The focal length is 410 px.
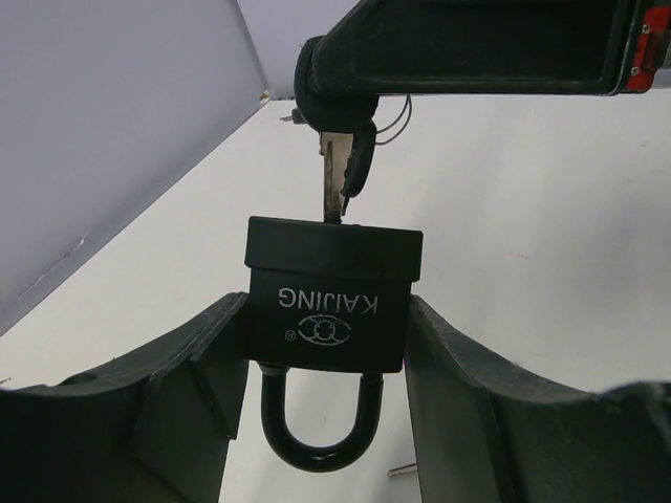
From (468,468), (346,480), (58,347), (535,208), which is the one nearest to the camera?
(468,468)

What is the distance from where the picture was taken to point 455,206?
409 millimetres

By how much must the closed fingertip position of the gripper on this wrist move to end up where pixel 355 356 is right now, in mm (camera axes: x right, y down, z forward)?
(10, 16, -19)

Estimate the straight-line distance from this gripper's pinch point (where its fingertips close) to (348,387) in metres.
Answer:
0.169

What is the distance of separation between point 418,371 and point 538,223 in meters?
0.302

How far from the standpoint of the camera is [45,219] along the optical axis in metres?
0.506

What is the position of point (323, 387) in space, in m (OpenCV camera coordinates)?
(-0.012, 0.097, 0.303)

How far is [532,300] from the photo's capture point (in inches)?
12.23

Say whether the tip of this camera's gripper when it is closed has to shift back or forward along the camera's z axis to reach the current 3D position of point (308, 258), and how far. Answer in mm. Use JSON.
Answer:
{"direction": "back", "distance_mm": 21}

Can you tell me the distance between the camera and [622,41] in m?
0.106

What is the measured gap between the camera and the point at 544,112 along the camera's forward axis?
49.1 cm

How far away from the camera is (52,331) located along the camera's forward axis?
431mm

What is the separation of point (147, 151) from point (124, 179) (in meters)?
0.057

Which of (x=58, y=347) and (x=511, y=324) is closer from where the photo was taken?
(x=511, y=324)

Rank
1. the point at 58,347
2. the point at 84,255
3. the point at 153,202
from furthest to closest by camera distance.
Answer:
1. the point at 153,202
2. the point at 84,255
3. the point at 58,347

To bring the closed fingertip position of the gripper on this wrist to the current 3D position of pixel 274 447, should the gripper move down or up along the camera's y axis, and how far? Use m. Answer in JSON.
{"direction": "down", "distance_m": 0.050}

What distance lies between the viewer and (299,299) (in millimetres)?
129

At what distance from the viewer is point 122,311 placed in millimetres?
425

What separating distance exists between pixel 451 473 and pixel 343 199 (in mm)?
86

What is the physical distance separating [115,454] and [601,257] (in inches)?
14.03

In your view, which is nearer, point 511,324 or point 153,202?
point 511,324

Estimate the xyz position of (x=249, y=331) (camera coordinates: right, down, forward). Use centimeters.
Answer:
(-2.9, 2.4, 13.1)

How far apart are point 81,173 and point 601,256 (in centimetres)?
59.6

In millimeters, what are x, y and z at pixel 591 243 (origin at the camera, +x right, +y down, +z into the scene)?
(206, -10, 333)

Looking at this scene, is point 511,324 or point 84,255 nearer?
point 511,324

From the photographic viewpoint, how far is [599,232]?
34.0 centimetres

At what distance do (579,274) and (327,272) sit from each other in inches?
10.50
